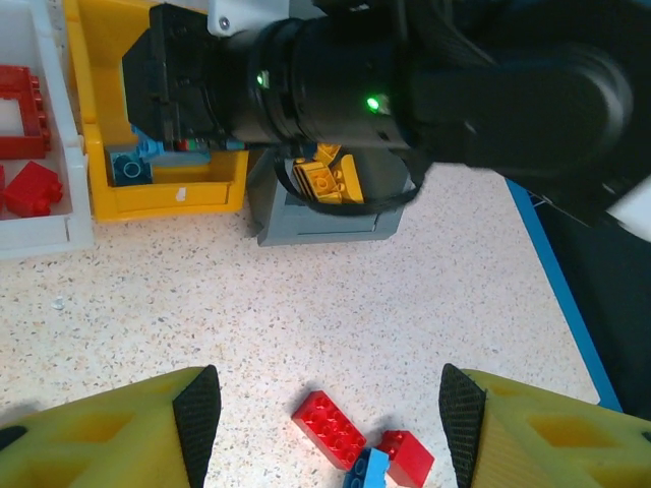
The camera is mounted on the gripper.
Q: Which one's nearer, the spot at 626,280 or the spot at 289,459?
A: the spot at 289,459
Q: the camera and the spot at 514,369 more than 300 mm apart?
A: yes
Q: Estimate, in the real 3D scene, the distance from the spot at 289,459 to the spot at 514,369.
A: 330 mm
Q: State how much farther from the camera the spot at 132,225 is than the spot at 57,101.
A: 72 mm
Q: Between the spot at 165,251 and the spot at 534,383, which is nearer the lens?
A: the spot at 165,251
